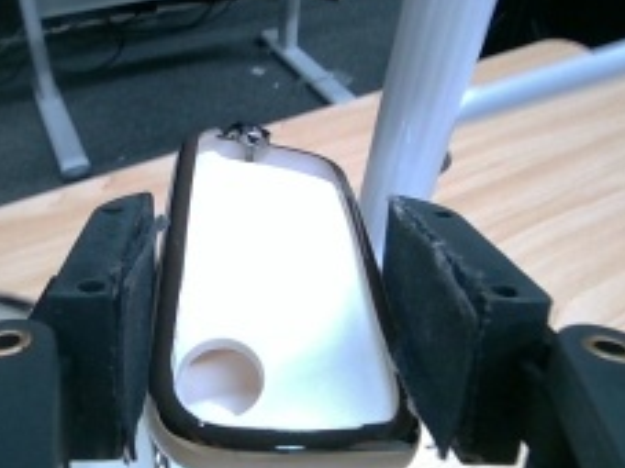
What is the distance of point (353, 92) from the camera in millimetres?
1783

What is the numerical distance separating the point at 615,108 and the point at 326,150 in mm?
254

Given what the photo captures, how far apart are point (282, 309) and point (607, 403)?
0.044m

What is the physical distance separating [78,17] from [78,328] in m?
2.048

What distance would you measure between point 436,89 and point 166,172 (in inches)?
12.06

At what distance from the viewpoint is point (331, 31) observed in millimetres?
2063

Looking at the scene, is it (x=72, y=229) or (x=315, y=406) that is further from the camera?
(x=72, y=229)

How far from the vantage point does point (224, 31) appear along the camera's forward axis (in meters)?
1.955

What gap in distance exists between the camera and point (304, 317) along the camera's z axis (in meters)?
0.093

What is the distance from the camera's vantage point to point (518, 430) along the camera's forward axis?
0.080 m

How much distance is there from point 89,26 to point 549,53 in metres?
1.694

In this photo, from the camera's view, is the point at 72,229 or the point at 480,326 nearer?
the point at 480,326

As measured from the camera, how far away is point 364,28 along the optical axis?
2095mm

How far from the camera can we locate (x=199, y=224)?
3.82 inches

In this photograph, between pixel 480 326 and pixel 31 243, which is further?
pixel 31 243

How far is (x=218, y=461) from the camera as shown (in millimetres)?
80

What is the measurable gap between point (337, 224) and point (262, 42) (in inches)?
75.62

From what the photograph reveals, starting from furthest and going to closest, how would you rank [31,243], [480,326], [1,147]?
[1,147] > [31,243] > [480,326]

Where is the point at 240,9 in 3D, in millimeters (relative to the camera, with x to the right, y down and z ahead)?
(-257, -804, 2090)

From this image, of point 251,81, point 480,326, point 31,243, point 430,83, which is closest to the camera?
point 480,326

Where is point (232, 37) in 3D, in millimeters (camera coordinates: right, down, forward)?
(-266, -654, 1940)

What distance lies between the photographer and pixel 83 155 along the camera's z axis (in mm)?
1354

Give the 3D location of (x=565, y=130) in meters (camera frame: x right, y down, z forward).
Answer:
(0.197, -0.082, 0.507)
